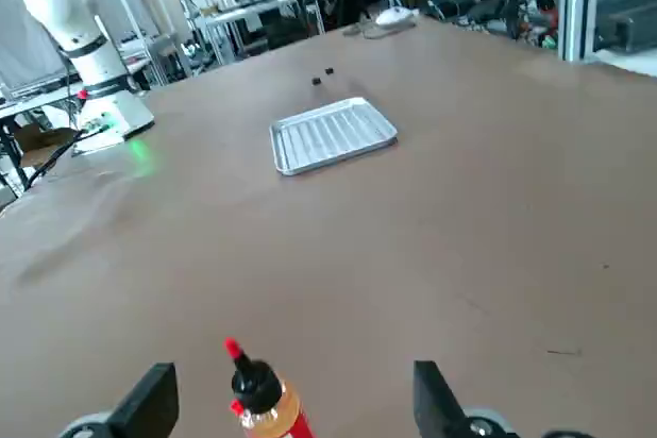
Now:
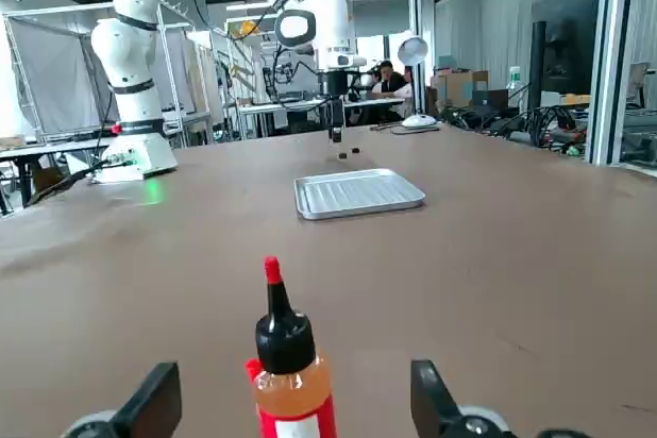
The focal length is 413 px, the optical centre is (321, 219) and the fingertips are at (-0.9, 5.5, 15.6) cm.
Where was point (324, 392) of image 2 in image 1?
[294, 415]
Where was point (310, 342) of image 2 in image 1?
[276, 386]
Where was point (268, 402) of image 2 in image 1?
[252, 433]
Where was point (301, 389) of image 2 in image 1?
[276, 419]
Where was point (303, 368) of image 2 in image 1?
[274, 406]
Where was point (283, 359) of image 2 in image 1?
[257, 405]
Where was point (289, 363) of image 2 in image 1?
[262, 406]
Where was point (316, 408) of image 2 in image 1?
[289, 429]
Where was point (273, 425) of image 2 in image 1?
out of view
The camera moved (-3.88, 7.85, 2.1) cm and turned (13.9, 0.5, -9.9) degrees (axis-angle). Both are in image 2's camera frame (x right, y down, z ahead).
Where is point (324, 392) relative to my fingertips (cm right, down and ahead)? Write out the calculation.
Match in image 1: (294, 415)
Lens distortion: small
With the camera's turn undone = (294, 415) rotated by (-13.9, -0.5, 9.9) degrees = (237, 547)
Shift in y = 547 - 392 = 155 px
Pixels from centre = 547 - 219 = 328 px
Depth = (focal length * move down - pixels from centre * move ahead) / shift = (413 * 7.85 - 328 * 2.1) / 155 = (3242.05 - 688.8) / 155 = 2553.25 / 155 = 16.5 cm
Right of the camera = (x - centre x) * depth / focal length = (324 - 321) * 16.5 / 413 = 0.1 cm
Down from the camera = (y - centre y) * depth / focal length = (392 - 219) * 16.5 / 413 = 6.9 cm
From the fingertips = (right, down, depth) - fingertips = (0.1, 6.9, 16.5) - (-0.9, 5.5, 15.6) = (1.0, 1.4, 0.9) cm
Would the fingertips close on that exact spot? maybe
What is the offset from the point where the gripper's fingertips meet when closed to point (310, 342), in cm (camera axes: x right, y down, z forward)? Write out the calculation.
Match in image 1: (276, 386)
Lens distortion: small
With the camera's turn undone = (276, 386) rotated by (-13.9, -0.5, 9.9) degrees = (224, 505)
Shift in y = 505 - 342 = 163 px
Pixels from centre = 505 - 219 = 286 px
Depth = (focal length * move down - pixels from centre * move ahead) / shift = (413 * 7.85 - 286 * 2.1) / 163 = (3242.05 - 600.6) / 163 = 2641.45 / 163 = 16.2 cm
Right of the camera = (x - centre x) * depth / focal length = (310 - 321) * 16.2 / 413 = -0.4 cm
Down from the camera = (y - centre y) * depth / focal length = (342 - 219) * 16.2 / 413 = 4.8 cm
From the fingertips = (right, down, depth) - fingertips = (-0.4, 4.8, 16.2) - (-0.9, 5.5, 15.6) = (0.5, -0.7, 0.6) cm
Would the fingertips close on that exact spot? maybe
